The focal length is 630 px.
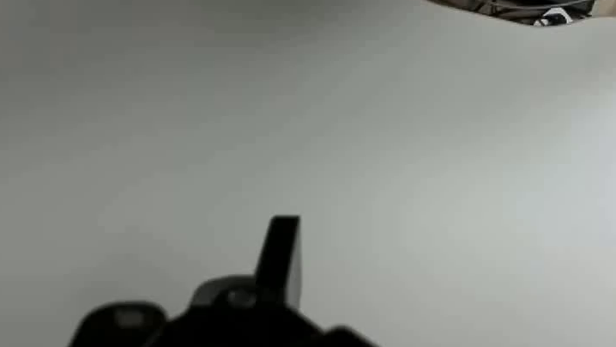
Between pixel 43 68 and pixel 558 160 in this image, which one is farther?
pixel 43 68

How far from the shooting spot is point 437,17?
65.4cm

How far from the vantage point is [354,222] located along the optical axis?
69.8 cm

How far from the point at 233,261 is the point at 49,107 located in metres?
0.27

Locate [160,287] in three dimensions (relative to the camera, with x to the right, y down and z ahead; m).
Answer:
(-0.169, 0.132, 0.744)

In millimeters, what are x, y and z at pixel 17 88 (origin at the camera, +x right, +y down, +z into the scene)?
(-325, -96, 736)

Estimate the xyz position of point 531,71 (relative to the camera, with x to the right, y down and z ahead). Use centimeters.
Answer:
(23.6, -10.7, 64.8)

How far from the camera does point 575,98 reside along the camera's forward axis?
25.39 inches

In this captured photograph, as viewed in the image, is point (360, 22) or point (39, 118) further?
point (39, 118)

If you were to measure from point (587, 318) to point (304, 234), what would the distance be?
0.33m

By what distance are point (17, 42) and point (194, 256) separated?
308 mm

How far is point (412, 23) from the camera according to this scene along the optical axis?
2.163 feet

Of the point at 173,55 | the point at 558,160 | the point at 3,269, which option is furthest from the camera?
the point at 3,269

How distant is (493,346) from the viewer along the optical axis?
2.279 ft

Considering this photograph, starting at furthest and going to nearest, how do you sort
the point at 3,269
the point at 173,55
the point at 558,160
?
the point at 3,269 > the point at 173,55 > the point at 558,160

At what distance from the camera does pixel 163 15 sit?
0.70 meters

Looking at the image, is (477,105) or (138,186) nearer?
(477,105)

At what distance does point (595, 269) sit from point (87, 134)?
22.99 inches

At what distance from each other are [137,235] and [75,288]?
3.98 inches

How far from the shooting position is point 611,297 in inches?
26.24

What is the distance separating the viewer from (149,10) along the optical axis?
27.55 inches

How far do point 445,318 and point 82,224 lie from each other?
42.8 cm

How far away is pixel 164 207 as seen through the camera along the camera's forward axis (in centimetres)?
72.9
